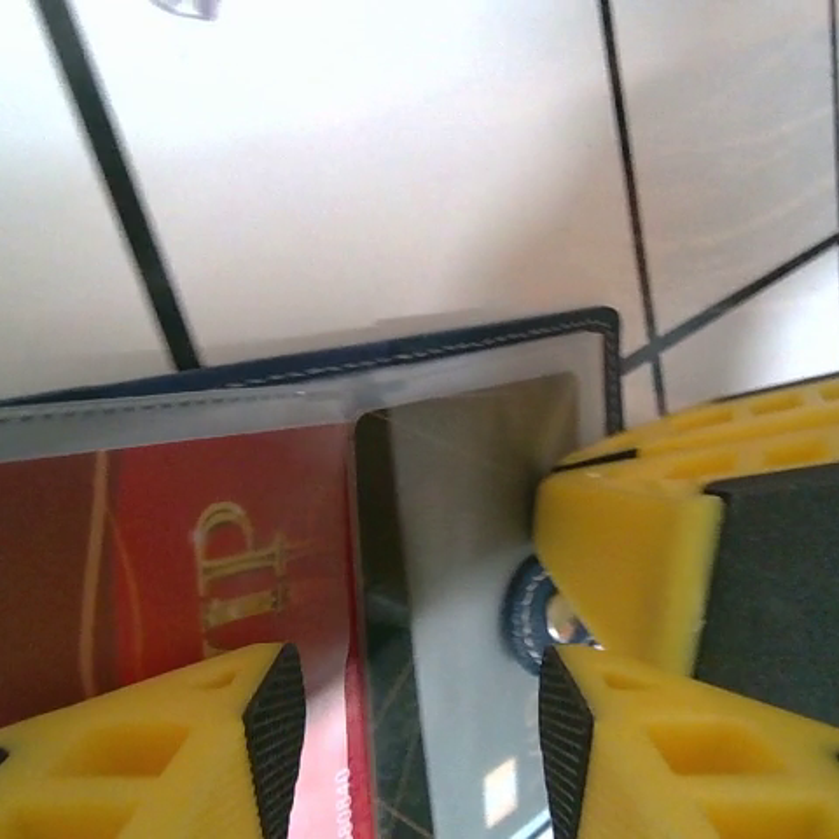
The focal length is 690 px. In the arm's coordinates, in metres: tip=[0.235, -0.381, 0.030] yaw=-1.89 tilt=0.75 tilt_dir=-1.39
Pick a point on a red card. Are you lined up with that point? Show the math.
Red card: pixel (81, 560)
Spot straight below the gripper: (359, 639)
Gap right in the picture ≈ -0.039 m
Gap up in the picture ≈ 0.021 m
Picture right, in the arm's axes = (cos(yaw), sin(yaw)) = (cos(-1.89), sin(-1.89)) = (-0.314, -0.949)
Picture up, in the arm's axes = (-sin(yaw), cos(yaw)) = (0.949, -0.314)
Move = gap right × picture right + gap up × picture up = -0.039 × (-0.314, -0.949) + 0.021 × (0.949, -0.314) = (0.032, 0.030) m
Target = tip + move = (0.235, -0.381) + (0.032, 0.030) = (0.267, -0.351) m
Length of the move = √(0.032² + 0.030²) = 0.044 m
Lined up (within 0.02 m)? 0.044 ≥ 0.02, so no
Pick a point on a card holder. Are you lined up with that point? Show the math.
Card holder: pixel (378, 350)
Spot straight below the gripper: (359, 639)
Gap right in the picture ≈ 0.008 m
Gap up in the picture ≈ 0.044 m
Picture right, in the arm's axes = (cos(yaw), sin(yaw)) = (cos(-1.89), sin(-1.89)) = (-0.314, -0.949)
Picture up, in the arm's axes = (-sin(yaw), cos(yaw)) = (0.949, -0.314)
Move = gap right × picture right + gap up × picture up = 0.008 × (-0.314, -0.949) + 0.044 × (0.949, -0.314) = (0.039, -0.021) m
Target = tip + move = (0.235, -0.381) + (0.039, -0.021) = (0.274, -0.402) m
Length of the move = √(0.039² + (-0.021)²) = 0.044 m
Lined up (within 0.02 m)? 0.044 ≥ 0.02, so no
